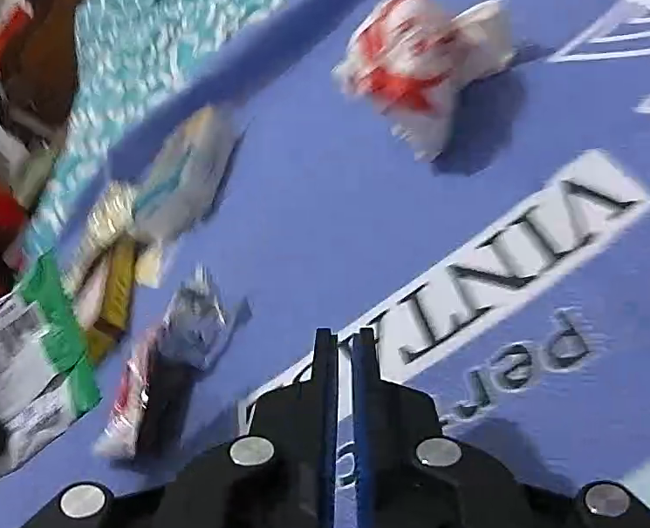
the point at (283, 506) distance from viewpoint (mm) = 74
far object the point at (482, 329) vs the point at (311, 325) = point at (311, 325)
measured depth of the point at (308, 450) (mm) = 85
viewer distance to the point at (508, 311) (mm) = 163
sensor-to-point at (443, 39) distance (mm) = 195
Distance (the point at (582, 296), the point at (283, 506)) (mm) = 112
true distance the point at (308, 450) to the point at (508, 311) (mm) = 99
